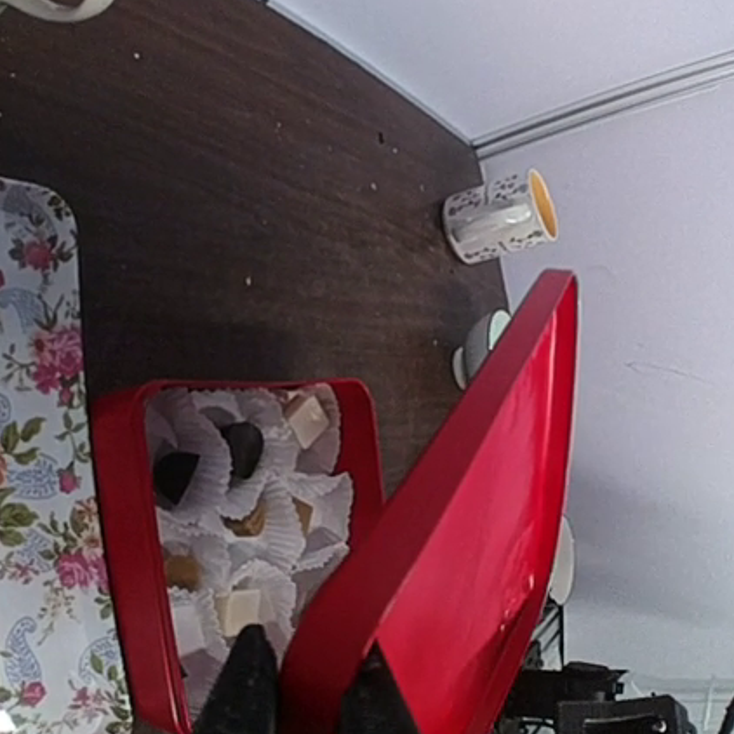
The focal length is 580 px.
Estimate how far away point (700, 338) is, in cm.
66.6
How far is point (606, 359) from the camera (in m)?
0.758
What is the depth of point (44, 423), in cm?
26.8
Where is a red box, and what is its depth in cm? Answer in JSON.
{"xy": [133, 548], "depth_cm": 24.9}
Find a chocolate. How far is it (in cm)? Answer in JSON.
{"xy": [174, 470], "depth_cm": 30.7}
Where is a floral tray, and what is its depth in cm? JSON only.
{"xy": [32, 670], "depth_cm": 23.0}
